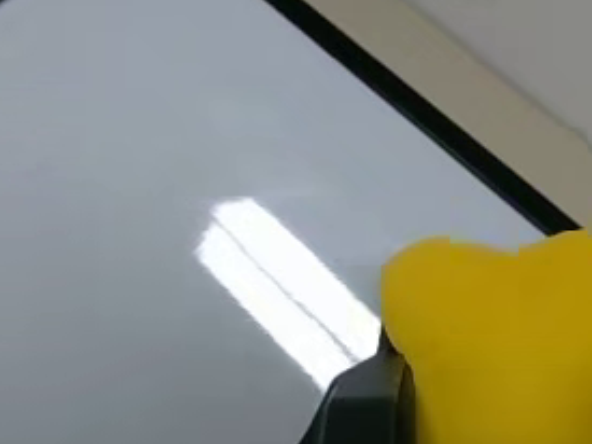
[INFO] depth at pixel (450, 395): 9.3 cm
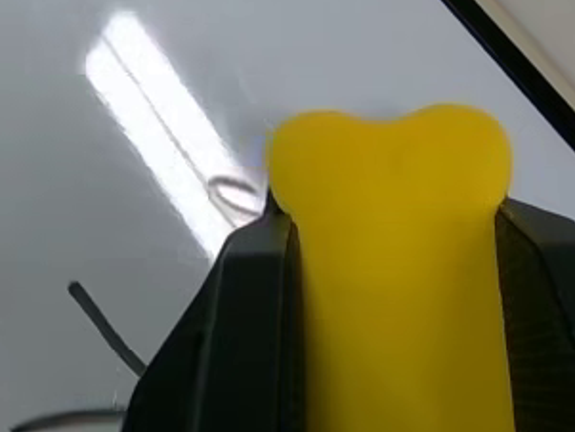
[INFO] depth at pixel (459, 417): 8.6 cm
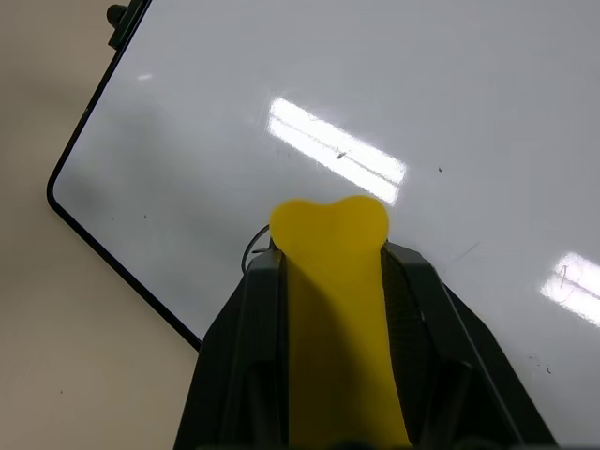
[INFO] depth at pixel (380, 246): 9.8 cm
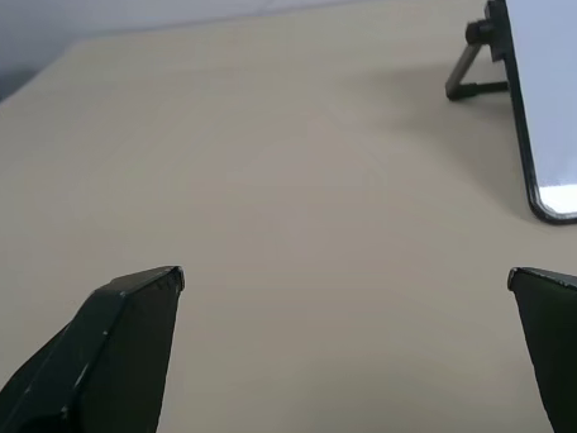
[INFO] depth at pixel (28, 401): 5.9 cm
